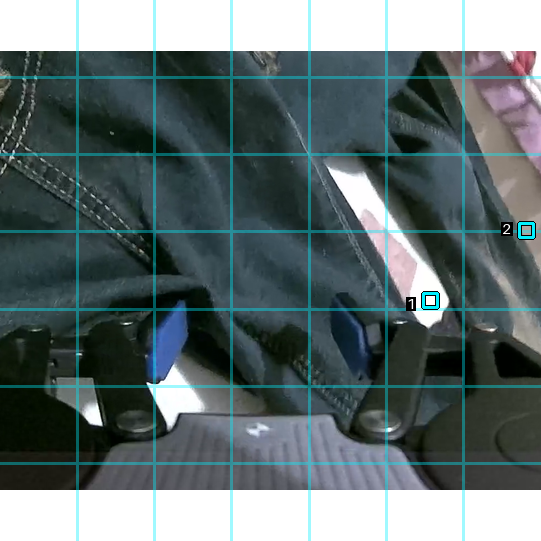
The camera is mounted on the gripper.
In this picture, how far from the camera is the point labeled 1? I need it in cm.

Around 31.5 cm.

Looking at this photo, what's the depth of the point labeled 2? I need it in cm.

Around 45.6 cm.

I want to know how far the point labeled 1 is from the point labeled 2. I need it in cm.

Around 25.6 cm.

